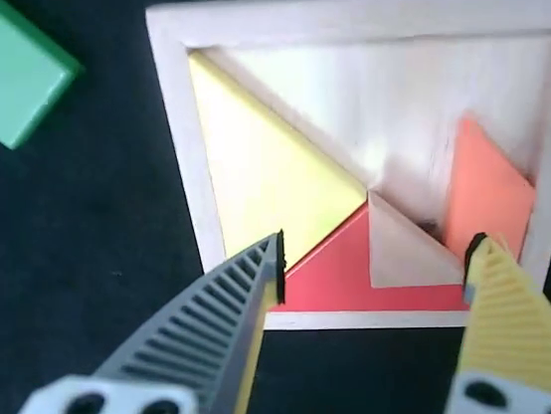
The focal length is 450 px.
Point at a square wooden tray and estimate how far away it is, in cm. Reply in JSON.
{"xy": [378, 13], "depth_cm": 13.3}
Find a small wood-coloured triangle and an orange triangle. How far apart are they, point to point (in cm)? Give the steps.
Small wood-coloured triangle: at (403, 249), depth ≈ 16.6 cm
Orange triangle: at (487, 194), depth ≈ 15.6 cm
Difference across the image ≈ 3.4 cm
Depth difference = 16.6 - 15.6 = 1.0 cm
Straight-line distance = sqrt(difference across the image^2 + depth difference^2) = sqrt(3.4^2 + 1.0^2) = 3.5 cm
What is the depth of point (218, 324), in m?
0.092
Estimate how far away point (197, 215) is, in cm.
16.5
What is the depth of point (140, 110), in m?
0.148
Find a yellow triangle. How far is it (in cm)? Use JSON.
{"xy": [264, 174], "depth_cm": 15.8}
